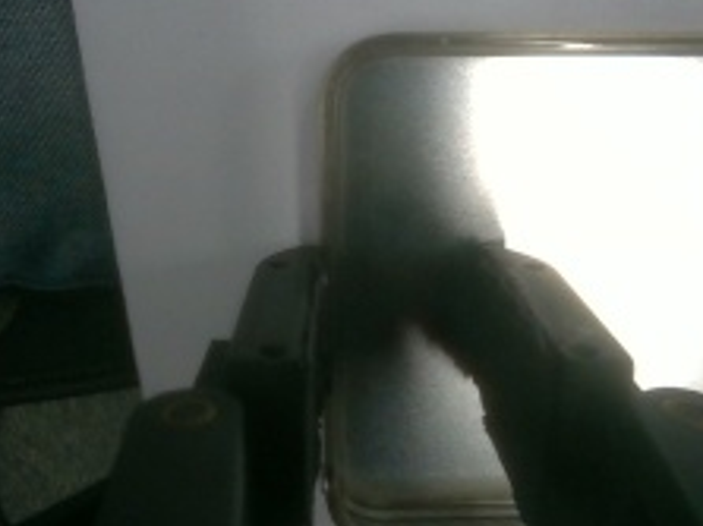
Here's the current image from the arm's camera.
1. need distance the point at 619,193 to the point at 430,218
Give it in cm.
3.0
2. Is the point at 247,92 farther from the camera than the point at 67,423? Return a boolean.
false
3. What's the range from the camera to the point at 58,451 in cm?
76.0
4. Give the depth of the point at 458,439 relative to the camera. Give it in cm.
11.8
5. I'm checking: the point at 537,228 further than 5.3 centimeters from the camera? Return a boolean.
true
